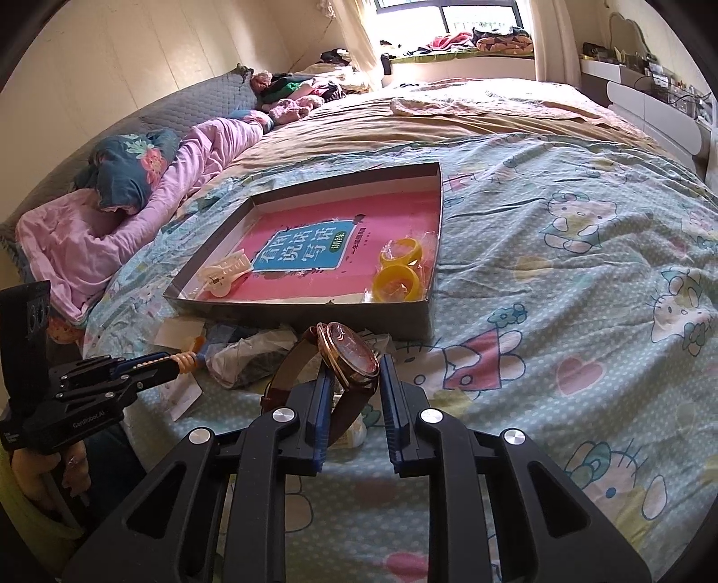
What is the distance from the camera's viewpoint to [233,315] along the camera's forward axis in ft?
0.764

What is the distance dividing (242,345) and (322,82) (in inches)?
88.56

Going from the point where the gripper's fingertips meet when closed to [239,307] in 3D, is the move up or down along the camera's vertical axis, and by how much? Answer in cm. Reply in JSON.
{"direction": "up", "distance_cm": 2.6}

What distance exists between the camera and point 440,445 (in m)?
0.063

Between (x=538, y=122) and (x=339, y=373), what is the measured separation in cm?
69.3

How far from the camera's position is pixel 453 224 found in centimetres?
26.5

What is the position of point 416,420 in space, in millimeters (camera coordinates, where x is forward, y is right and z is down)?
(74, 18, 37)

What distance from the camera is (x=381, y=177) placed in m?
0.334

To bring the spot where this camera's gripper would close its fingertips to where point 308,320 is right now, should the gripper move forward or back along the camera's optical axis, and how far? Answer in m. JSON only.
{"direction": "forward", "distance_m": 0.070}

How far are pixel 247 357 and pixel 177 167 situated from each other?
2.910ft

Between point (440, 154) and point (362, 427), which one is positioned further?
point (440, 154)

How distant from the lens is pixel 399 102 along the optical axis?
27.80 inches

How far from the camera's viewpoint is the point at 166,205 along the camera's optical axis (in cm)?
66.8

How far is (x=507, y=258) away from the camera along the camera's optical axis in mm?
210

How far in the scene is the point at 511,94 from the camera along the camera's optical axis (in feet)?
2.259

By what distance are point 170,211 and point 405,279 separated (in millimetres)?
835

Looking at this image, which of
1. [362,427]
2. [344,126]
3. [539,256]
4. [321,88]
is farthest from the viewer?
[321,88]

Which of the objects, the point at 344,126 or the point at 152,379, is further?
the point at 344,126

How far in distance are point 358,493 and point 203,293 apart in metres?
0.299

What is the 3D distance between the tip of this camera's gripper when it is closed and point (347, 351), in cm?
2.3

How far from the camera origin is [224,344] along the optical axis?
20.7cm

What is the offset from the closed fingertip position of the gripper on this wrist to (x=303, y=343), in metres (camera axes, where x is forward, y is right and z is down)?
(0.003, -0.027, -0.013)

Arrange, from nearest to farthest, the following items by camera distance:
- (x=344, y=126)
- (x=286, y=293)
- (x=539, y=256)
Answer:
(x=539, y=256) < (x=286, y=293) < (x=344, y=126)

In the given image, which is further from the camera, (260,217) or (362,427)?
(260,217)

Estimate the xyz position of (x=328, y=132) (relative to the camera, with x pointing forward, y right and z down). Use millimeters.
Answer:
(789, -92, -535)

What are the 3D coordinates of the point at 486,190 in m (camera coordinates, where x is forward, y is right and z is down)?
(0.285, 0.154, -0.124)

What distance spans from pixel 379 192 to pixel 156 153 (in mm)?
742
